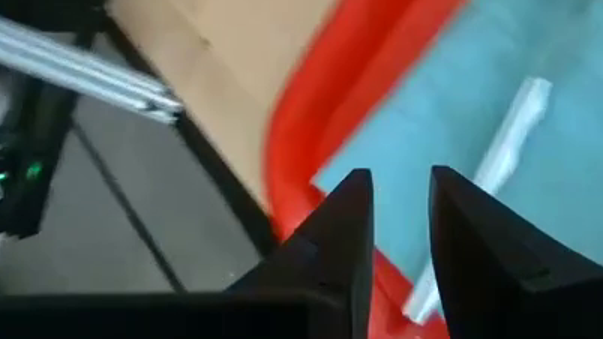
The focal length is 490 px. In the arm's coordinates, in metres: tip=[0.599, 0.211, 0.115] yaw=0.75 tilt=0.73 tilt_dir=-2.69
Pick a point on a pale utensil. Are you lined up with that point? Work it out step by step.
Pale utensil: at (518, 134)
Going straight down, the gripper lands at: (541, 124)
Offset right in the picture: about -0.008 m
Offset up in the picture: about -0.004 m
Picture right, in the arm's axes = (cos(yaw), sin(yaw)) = (cos(0.75), sin(0.75)) = (0.732, 0.682)
Picture up, in the arm's axes = (-sin(yaw), cos(yaw)) = (-0.682, 0.732)
Move = offset right * picture right + offset up * picture up = -0.008 * (0.732, 0.682) + (-0.004) * (-0.682, 0.732) = (-0.003, -0.008) m
Target = tip + move = (0.599, 0.211) + (-0.003, -0.008) = (0.596, 0.203) m
Distance to move = sqrt((-0.003)^2 + (-0.008)^2) = 0.009 m
Lined up (within 0.02 m)? 0.009 < 0.02, so yes
